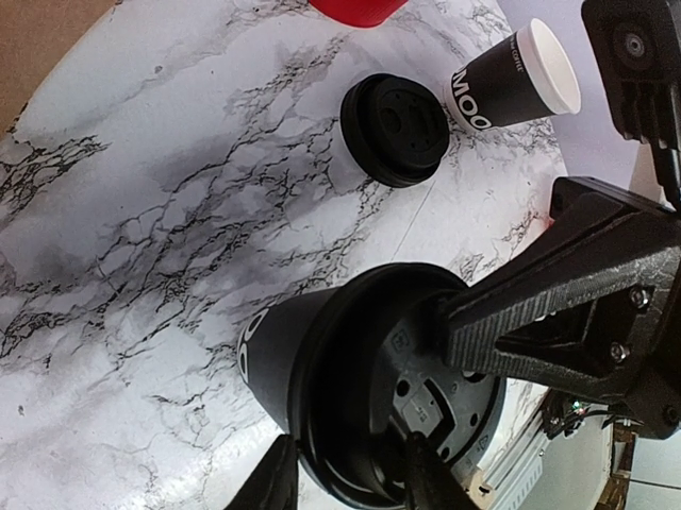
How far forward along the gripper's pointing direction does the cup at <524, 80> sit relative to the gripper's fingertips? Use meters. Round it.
0.21 m
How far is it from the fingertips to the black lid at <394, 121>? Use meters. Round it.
0.20 m
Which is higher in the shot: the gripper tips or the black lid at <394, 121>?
The black lid at <394, 121>
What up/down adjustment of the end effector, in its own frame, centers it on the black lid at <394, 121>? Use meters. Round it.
Up by 0.08 m
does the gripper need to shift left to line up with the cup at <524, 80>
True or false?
False
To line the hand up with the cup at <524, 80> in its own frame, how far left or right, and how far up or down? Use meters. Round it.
Right by 0.14 m / up by 0.12 m
